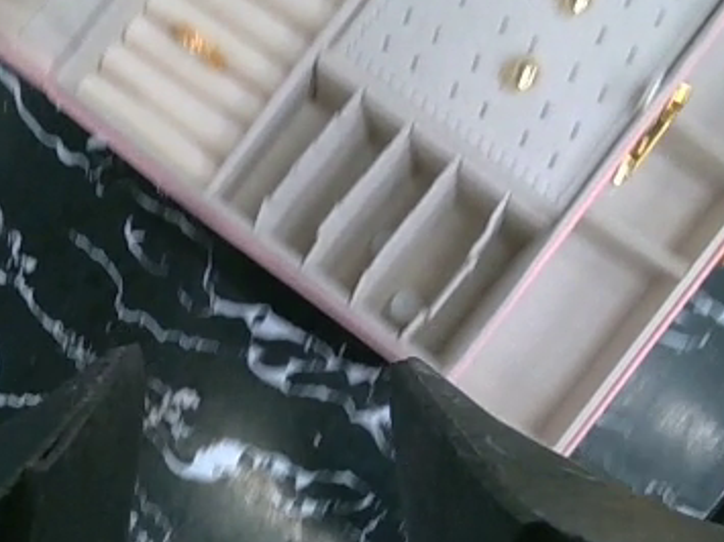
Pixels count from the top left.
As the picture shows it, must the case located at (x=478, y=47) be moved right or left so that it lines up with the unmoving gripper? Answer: Left
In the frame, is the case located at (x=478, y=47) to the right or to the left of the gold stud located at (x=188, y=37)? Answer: Right
